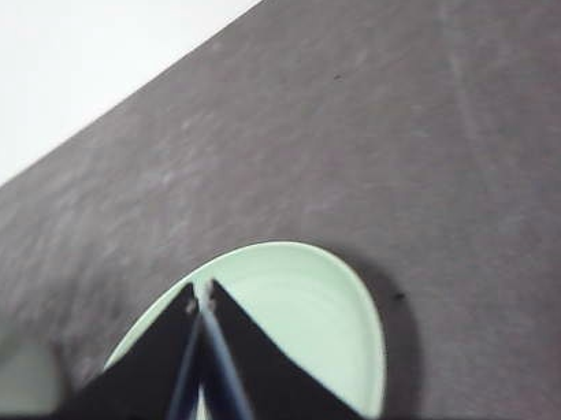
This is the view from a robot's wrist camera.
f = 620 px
Q1. What's the planar correction from the current tool axis to the plate at x=329, y=319? Reply in plain English.
A1. Needs 7 cm right and 12 cm down to point at the plate at x=329, y=319.

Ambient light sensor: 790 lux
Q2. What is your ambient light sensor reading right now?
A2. 790 lux

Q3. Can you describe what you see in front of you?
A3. A pale green plate lies on a dark greyish surface, partly hidden by the dark tips of my gripper. A bright white area fills the upper left corner, and there is a blurry greyish shape at the lower left edge.

Q4. With 7 cm more along my pointing direction, would I still be short of the plate at x=329, y=319?
A4. Yes.

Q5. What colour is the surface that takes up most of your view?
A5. It is a dull brownish grey.

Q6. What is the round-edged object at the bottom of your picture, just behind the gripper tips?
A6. It looks like a plate or shallow dish.

